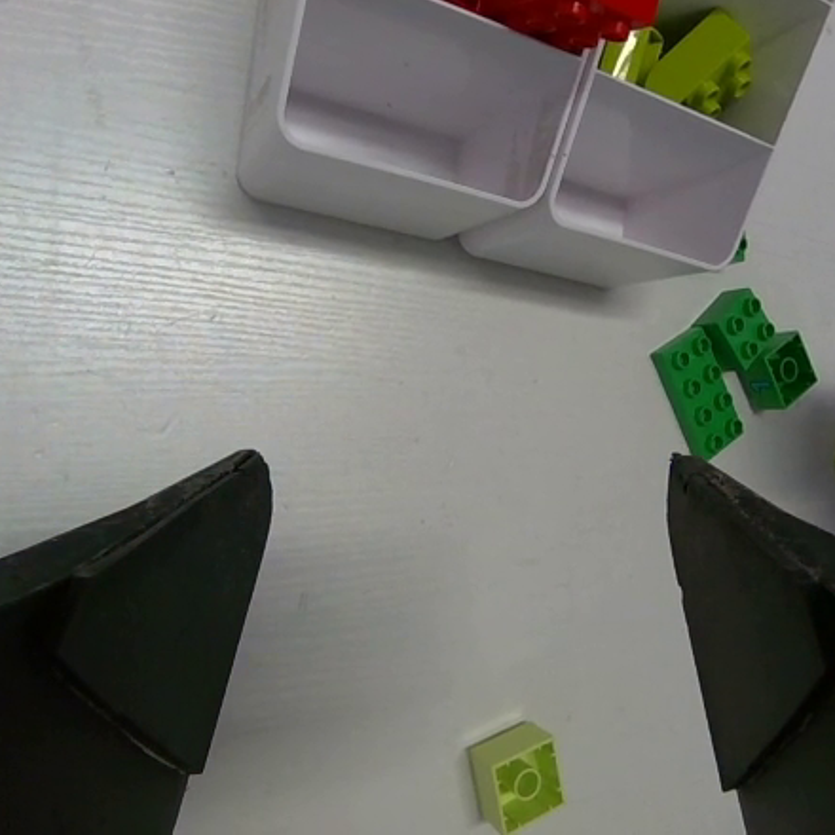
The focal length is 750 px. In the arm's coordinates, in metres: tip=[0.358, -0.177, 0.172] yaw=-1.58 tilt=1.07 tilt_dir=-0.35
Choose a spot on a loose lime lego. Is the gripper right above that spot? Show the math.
Loose lime lego: at (519, 779)
Going straight down, the gripper lands at: (264, 459)
Offset right in the picture ~ 0.105 m
Offset up in the picture ~ -0.135 m
Picture right, in the arm's axes = (cos(yaw), sin(yaw)) = (cos(-1.58), sin(-1.58)) = (-0.009, -1.000)
Picture up, in the arm's axes = (-sin(yaw), cos(yaw)) = (1.000, -0.009)
Move = offset right * picture right + offset up * picture up = 0.105 * (-0.009, -1.000) + (-0.135) * (1.000, -0.009) = (-0.136, -0.104) m
Goal = tip + move = (0.358, -0.177) + (-0.136, -0.104) = (0.222, -0.281) m
Length of the move = sqrt((-0.136)**2 + (-0.104)**2) = 0.171 m
Lined up (within 0.02 m)? 0.171 >= 0.02, so no
